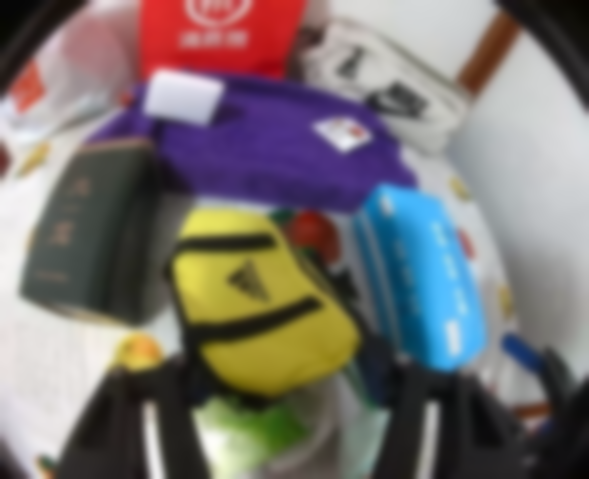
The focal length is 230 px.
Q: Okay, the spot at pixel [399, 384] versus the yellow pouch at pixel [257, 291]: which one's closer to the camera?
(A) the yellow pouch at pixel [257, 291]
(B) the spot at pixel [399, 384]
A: B
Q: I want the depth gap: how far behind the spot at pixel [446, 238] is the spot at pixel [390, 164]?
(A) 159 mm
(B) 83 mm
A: B
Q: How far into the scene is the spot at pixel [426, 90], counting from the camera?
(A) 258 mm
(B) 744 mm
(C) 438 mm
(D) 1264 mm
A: A
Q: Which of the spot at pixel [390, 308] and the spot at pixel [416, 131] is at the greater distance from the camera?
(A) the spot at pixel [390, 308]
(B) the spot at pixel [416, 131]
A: B
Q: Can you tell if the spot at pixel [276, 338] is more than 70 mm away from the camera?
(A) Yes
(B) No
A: A
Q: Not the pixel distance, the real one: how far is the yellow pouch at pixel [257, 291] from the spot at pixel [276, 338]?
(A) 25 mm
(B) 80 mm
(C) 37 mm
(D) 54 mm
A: A
